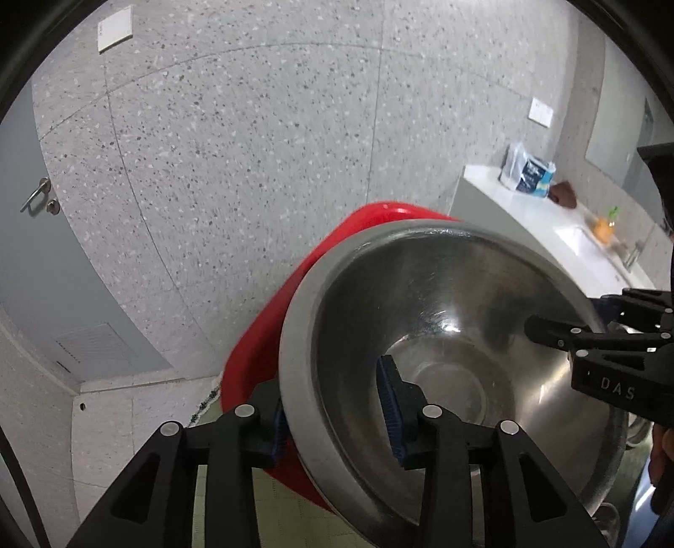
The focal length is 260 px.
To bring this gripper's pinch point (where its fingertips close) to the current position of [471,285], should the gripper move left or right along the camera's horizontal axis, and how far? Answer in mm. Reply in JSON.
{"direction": "right", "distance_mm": 94}

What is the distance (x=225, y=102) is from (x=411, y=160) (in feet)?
1.904

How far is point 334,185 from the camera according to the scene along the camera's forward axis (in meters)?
0.736

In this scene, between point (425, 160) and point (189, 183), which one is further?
point (425, 160)

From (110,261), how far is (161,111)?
49.7cm

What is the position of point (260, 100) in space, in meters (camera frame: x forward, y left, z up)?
(0.487, 0.182, 0.449)

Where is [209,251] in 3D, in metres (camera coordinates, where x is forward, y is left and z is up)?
(0.740, 0.392, 0.119)

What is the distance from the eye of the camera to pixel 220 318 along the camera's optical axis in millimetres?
954

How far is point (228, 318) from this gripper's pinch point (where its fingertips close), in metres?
0.941

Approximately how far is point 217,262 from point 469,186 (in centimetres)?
92.2

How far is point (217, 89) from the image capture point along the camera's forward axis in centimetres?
42.7

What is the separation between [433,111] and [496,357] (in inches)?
30.78

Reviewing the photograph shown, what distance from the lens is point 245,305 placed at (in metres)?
0.951

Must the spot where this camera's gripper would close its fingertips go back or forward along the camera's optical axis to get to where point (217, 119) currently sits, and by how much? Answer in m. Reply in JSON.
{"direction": "forward", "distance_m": 0.353}

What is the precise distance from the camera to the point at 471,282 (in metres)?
0.168

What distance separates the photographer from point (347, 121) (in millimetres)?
599

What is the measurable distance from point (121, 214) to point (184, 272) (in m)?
0.288

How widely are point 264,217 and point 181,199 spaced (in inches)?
9.97

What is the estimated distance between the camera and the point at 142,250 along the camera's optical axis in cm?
63.9

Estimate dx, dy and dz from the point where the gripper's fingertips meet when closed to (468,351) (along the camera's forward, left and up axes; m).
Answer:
(0.038, -0.094, -0.009)

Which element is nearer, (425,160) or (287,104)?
(287,104)

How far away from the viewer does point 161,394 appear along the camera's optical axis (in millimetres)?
1056

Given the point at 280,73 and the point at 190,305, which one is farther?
the point at 190,305

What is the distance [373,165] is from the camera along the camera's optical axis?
0.724m

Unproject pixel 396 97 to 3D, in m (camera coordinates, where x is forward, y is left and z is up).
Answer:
(0.578, -0.166, 0.536)
